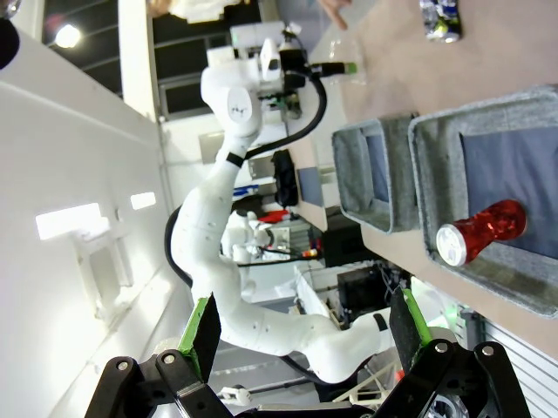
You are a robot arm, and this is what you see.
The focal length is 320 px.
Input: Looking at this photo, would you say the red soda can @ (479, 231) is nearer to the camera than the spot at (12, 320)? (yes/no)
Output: yes
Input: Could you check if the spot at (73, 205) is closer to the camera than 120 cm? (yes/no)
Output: no
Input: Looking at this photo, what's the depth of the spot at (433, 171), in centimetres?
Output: approx. 45.4 cm
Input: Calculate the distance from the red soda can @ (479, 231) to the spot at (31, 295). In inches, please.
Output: approx. 84.4 in
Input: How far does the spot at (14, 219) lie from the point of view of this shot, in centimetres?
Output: approx. 147.1 cm
